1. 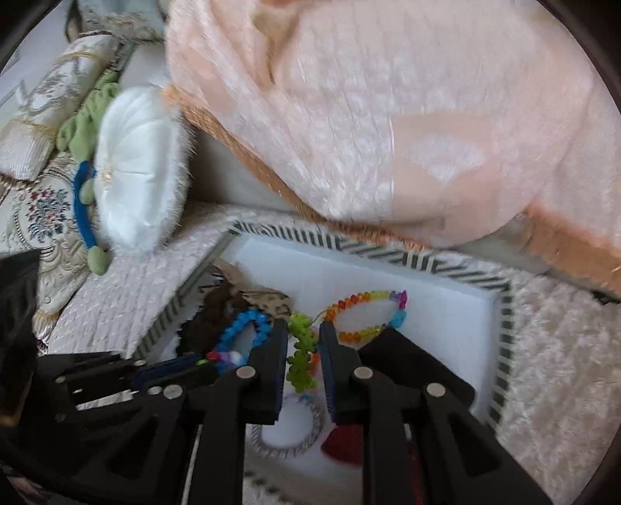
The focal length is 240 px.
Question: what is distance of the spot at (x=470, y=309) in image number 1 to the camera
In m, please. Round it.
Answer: ~0.18 m

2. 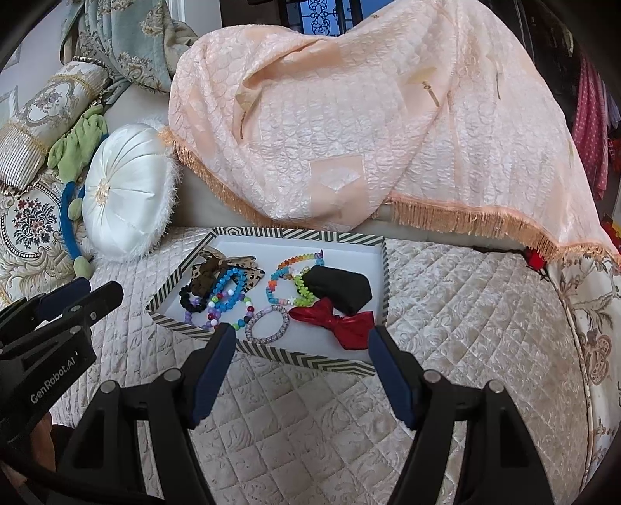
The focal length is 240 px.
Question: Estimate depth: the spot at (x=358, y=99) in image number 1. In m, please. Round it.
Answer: ~0.19 m

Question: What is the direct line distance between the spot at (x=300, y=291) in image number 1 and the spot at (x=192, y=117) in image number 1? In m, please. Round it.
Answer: ~0.33 m

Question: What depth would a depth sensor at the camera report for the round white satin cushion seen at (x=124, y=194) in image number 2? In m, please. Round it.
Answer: ~0.41 m

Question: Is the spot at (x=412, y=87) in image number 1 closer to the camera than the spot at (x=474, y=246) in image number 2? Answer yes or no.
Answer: Yes

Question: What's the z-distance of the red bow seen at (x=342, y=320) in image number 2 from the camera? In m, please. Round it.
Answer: ~0.27 m

